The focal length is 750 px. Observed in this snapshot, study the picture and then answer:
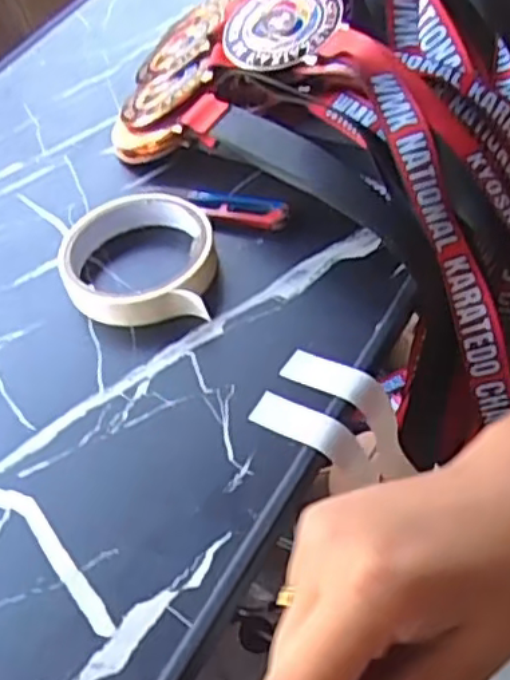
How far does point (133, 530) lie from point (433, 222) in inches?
9.04

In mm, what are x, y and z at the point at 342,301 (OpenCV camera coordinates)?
(47, -20, 413)

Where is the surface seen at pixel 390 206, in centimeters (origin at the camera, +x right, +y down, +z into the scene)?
(7.4, -7.2, 42.3)

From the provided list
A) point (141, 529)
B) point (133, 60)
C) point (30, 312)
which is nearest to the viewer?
point (141, 529)

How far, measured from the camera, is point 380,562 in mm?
196

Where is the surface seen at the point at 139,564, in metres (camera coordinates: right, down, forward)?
(-0.051, 0.099, 0.319)

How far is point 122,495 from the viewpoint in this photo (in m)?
0.346

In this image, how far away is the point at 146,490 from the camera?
34.6 centimetres

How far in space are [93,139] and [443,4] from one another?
247 millimetres

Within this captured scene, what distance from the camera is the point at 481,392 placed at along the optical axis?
0.433 metres

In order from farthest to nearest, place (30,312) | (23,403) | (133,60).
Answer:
(133,60) → (30,312) → (23,403)

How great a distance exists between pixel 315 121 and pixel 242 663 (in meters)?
0.338

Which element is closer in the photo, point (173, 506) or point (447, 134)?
point (173, 506)

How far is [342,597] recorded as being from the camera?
0.194 meters

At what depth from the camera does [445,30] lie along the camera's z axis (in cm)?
46.4

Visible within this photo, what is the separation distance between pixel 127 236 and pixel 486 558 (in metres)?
0.326

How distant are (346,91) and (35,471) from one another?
0.967ft

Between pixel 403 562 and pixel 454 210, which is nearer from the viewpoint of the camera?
pixel 403 562

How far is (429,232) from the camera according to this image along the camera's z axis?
0.417 meters

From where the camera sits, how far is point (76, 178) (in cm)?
52.0

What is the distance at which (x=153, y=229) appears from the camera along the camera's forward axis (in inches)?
18.68

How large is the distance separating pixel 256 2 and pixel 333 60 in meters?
0.100

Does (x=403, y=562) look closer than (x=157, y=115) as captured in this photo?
Yes
